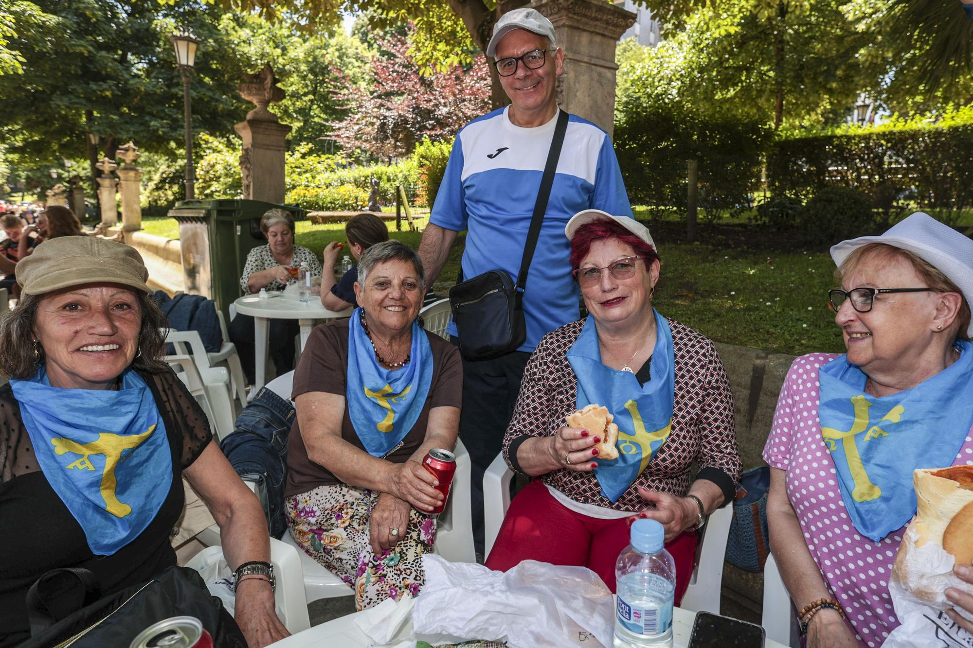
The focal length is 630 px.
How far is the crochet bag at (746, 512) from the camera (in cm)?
235.0
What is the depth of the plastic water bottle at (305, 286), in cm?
510.9
